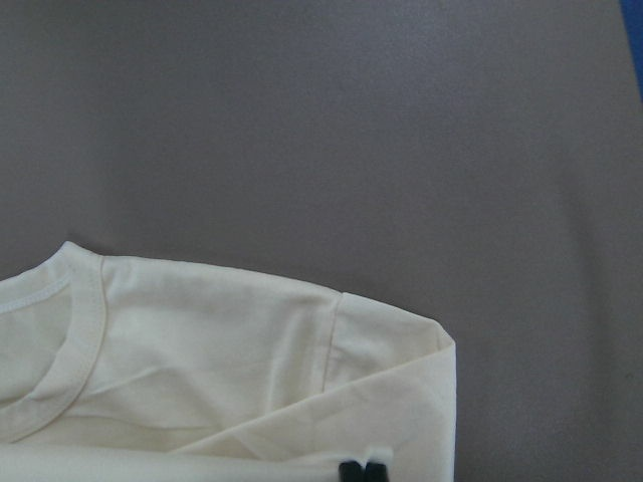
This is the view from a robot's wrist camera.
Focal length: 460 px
Range to the surface at (590, 278) (inches)? Answer: 7.9
Range to the surface at (410, 290) (inches)? Answer: 8.3
Range to the surface at (426, 214) (inches)? Answer: 8.2
Range to the surface at (96, 378) (inches)? Answer: 8.9
Range to the surface at (598, 77) (inches)? Answer: 7.9
